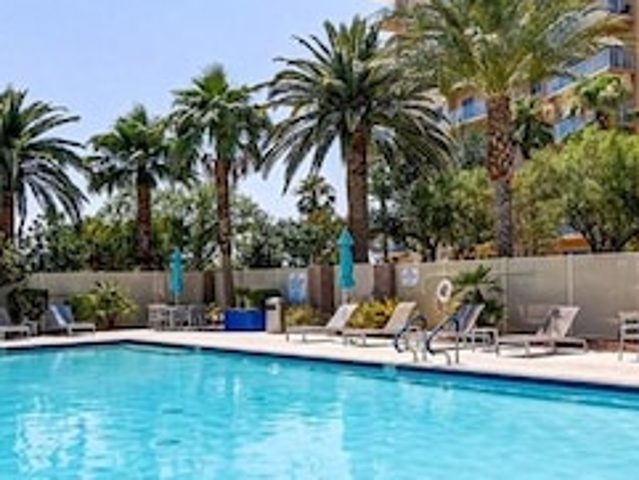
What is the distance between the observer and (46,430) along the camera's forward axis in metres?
11.1

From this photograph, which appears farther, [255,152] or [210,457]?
[255,152]

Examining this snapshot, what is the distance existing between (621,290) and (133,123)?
1940cm

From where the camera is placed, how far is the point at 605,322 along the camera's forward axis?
17257 millimetres

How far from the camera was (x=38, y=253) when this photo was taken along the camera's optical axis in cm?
3073

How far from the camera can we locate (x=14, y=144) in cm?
2770

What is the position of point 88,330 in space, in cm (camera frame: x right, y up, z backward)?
(-712, -286, -2626)

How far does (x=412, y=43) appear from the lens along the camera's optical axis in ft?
70.7

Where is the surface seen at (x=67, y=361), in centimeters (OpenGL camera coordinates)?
(-581, -288, -1959)

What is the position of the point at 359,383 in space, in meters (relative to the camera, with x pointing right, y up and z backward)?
(0.75, -2.59, -14.61)

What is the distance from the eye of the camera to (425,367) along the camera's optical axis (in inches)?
567

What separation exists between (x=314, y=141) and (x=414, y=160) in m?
3.26

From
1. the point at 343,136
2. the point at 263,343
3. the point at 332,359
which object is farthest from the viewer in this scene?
the point at 343,136

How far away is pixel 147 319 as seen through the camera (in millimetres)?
28556

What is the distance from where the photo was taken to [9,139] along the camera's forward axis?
27.9m

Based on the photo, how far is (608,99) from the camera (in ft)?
99.4

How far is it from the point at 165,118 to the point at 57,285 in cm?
667

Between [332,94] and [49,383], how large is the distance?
12138 millimetres

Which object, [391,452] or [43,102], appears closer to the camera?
[391,452]

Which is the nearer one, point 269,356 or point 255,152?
point 269,356

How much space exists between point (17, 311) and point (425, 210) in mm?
14423

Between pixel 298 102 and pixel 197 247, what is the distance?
47.6 feet

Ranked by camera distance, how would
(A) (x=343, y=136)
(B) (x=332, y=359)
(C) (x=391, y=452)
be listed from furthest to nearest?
(A) (x=343, y=136), (B) (x=332, y=359), (C) (x=391, y=452)
